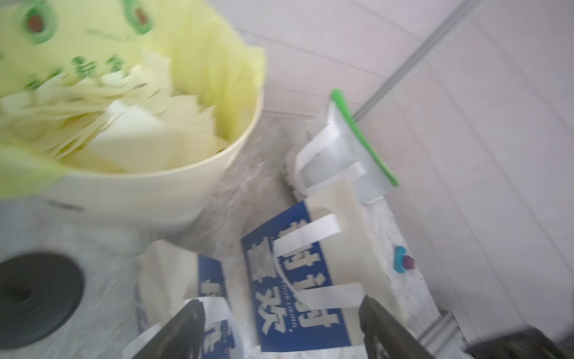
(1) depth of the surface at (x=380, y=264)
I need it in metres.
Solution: 0.255 m
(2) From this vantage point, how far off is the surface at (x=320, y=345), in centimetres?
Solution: 29.4 cm
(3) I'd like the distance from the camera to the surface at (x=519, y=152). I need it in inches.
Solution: 21.0 in
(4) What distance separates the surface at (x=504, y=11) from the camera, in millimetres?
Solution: 539 mm
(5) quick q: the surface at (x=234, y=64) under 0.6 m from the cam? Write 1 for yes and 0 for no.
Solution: 1
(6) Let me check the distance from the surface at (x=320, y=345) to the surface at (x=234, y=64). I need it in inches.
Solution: 14.5 in
